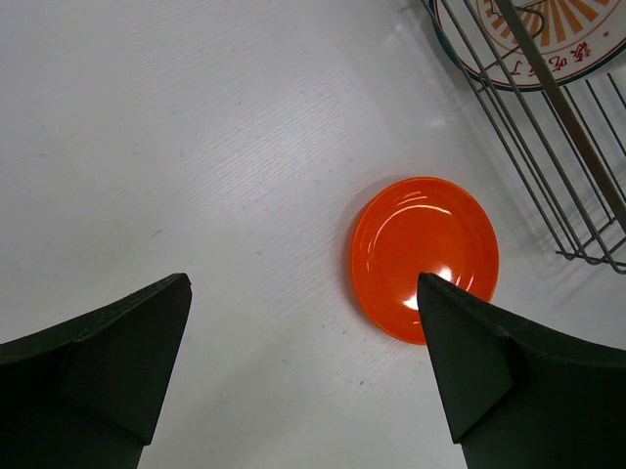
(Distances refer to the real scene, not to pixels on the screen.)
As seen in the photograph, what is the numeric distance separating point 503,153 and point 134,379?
393mm

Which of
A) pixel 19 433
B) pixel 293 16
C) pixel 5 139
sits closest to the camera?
pixel 19 433

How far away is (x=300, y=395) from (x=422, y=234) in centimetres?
17.8

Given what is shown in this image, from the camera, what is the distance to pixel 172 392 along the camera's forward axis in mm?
296

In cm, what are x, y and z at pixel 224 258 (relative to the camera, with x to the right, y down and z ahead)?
(-7.4, 1.5, 31.1)

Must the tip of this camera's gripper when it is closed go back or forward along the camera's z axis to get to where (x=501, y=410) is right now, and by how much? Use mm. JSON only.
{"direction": "back", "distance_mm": 66}

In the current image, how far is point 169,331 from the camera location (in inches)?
5.17

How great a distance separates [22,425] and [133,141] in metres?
0.270

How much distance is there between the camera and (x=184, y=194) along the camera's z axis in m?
0.305

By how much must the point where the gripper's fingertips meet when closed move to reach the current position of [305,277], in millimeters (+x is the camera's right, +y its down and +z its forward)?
(-3, 15, 179)

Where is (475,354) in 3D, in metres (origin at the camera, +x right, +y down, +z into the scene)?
(0.040, 0.029, 0.096)

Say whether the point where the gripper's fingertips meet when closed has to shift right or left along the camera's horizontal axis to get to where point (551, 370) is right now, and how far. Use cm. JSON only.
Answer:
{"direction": "right", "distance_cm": 4.6}

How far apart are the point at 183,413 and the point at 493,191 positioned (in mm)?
348

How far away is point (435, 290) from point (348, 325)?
21.7 centimetres

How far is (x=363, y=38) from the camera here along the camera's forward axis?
35.3 centimetres

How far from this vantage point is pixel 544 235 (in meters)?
0.399

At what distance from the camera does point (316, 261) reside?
1.088 feet

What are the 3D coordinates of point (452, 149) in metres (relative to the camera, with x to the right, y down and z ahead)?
(0.133, -0.088, 0.373)

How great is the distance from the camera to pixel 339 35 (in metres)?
0.347

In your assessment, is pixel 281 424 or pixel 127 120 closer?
pixel 127 120

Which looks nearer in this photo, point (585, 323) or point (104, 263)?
point (104, 263)

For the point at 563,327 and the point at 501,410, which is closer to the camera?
the point at 501,410

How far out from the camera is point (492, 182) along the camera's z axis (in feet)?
1.258

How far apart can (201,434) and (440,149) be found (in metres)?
0.329

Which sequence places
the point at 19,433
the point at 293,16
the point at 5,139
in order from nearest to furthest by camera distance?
the point at 19,433 < the point at 5,139 < the point at 293,16

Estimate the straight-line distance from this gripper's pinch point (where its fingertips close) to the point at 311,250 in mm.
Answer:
182

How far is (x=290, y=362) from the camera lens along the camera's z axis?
322 mm
